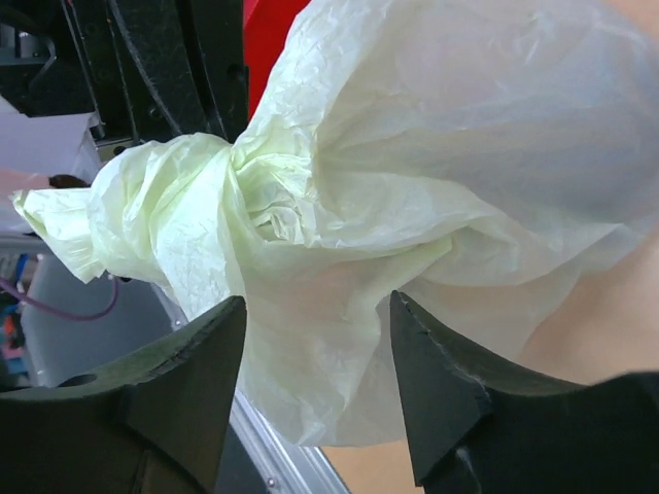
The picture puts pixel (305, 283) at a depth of 5.7 in.
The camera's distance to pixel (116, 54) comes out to 6.4 in.
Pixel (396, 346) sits 5.4 in from the camera.
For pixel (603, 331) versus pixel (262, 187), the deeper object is pixel (603, 331).
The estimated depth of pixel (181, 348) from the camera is 3.7 in.
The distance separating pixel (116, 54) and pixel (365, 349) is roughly 6.0 in.
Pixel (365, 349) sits 5.8 in from the camera.
